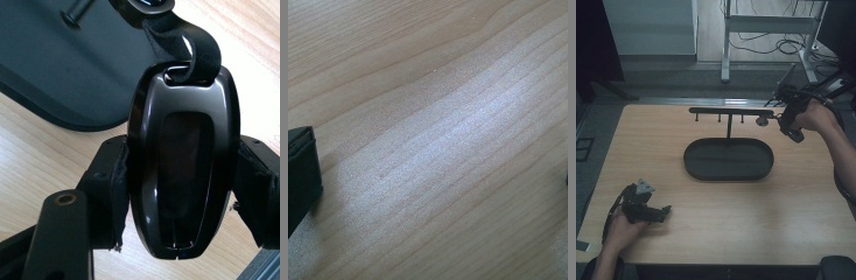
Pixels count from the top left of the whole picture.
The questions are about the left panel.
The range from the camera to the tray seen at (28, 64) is 26.9 cm.
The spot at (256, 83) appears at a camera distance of 28.0 cm.
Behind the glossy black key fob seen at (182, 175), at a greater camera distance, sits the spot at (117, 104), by 18.5 cm.
